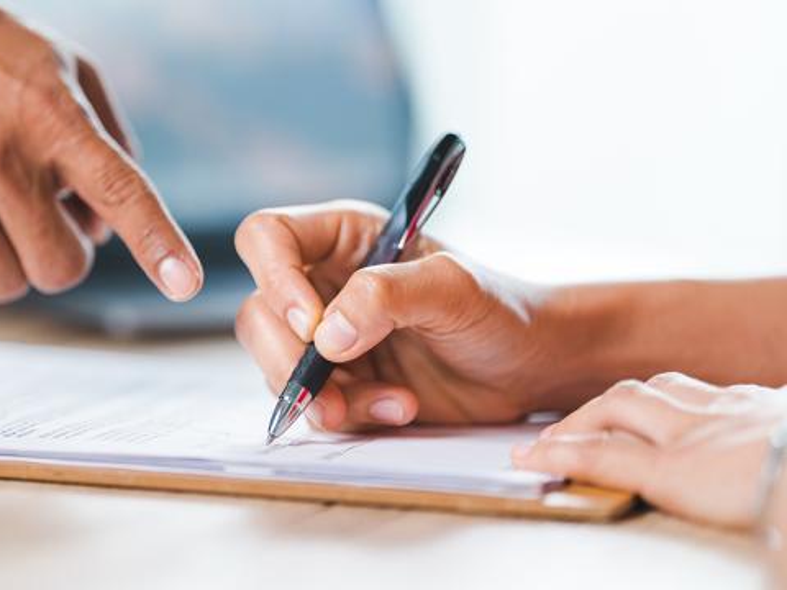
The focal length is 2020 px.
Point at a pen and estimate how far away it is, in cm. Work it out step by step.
Pixel: (381, 251)
Edge pixels: (266, 441), (456, 136)
Size in the image = √((456 − 266)² + (441 − 136)²) = 359 px
Actual size ≈ 13.2 cm
Distance = focal length × actual size / size in the image = 2020 × 13.2 / 359 = 74.3 cm
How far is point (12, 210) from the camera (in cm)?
82.1
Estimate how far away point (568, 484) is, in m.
0.645
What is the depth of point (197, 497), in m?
0.654
